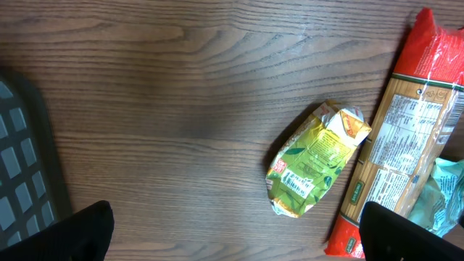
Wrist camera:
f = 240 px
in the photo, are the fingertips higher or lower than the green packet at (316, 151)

lower

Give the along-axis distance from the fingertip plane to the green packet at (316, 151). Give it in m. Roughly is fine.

around 0.14 m

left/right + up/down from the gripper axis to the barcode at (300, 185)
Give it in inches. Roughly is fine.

right: 3 in and down: 4 in

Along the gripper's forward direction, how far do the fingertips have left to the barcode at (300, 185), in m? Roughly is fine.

around 0.14 m

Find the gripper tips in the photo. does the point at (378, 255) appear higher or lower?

lower

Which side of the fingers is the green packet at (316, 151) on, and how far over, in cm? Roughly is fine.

right: 9 cm

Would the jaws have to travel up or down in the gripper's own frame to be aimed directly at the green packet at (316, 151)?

down

